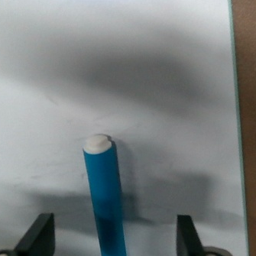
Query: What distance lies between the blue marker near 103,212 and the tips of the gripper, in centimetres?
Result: Approximately 1.2 centimetres.
